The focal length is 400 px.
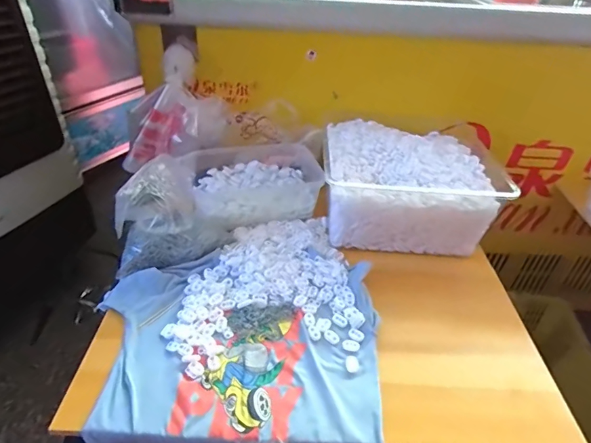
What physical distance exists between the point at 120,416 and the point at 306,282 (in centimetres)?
29.9

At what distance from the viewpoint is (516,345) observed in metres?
0.556

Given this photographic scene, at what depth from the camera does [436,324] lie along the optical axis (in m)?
0.596

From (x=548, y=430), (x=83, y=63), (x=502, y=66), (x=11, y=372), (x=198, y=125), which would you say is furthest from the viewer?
(x=83, y=63)

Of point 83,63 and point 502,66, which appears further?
point 83,63

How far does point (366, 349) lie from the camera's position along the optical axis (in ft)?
1.745

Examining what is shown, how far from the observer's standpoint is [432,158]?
70.3 centimetres

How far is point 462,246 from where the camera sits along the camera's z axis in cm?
68.4

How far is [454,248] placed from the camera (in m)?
0.690

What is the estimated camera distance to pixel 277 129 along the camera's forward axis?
811 millimetres

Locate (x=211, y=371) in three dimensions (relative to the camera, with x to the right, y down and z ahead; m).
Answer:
(-0.104, 0.186, 0.499)

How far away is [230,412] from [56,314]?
104.2 centimetres

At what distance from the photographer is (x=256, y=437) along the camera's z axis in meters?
0.442

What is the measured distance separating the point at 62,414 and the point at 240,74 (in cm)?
64.6

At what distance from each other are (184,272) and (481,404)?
1.466 feet

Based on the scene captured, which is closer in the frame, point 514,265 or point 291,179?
point 291,179

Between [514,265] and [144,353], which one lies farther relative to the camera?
[514,265]

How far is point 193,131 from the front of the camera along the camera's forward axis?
0.783 meters

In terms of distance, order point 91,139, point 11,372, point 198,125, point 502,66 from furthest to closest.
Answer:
point 91,139 > point 502,66 > point 11,372 > point 198,125

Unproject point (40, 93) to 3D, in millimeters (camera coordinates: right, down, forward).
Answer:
(-632, -317, 997)

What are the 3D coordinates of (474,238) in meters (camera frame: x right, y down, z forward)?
(0.299, 0.029, 0.673)

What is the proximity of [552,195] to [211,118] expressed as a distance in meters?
0.817

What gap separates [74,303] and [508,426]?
4.203ft
